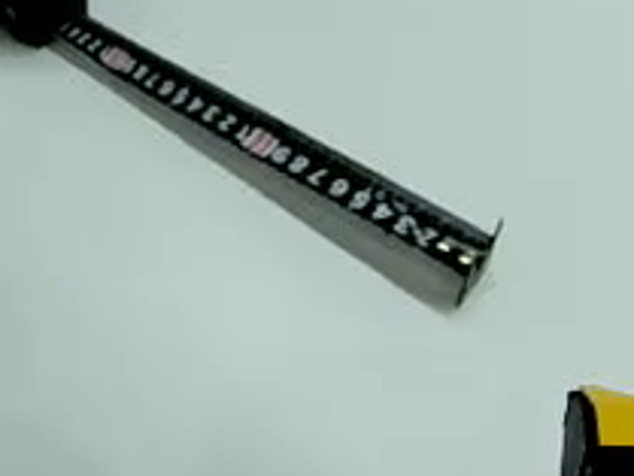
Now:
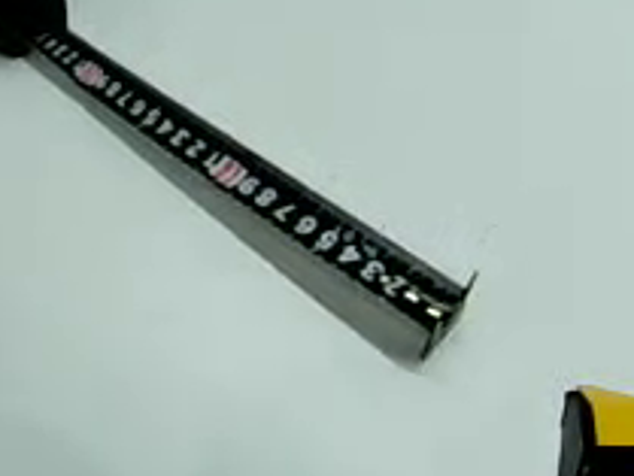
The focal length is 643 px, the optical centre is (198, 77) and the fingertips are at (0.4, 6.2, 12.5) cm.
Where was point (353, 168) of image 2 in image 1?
[381, 140]
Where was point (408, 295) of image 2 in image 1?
[440, 245]
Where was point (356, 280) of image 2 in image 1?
[390, 234]
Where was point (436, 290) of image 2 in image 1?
[467, 239]
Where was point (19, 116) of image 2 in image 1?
[42, 102]
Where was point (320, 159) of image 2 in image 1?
[344, 128]
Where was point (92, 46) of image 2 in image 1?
[117, 33]
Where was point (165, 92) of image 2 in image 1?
[192, 72]
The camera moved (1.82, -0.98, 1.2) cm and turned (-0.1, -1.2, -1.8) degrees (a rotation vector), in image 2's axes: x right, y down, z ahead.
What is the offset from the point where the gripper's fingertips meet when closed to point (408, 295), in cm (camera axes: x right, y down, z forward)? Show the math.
Match in image 1: (440, 245)
Lens distortion: too large to triangulate
Estimated depth: about 18.8 cm
Right of the camera: about 6.6 cm
Down from the camera: about 6.9 cm
From the fingertips = (right, down, depth) - fingertips = (6.6, 6.9, 18.8) - (0.4, 6.2, 12.5) = (6.2, 0.7, 6.3) cm
Between the fingers? no
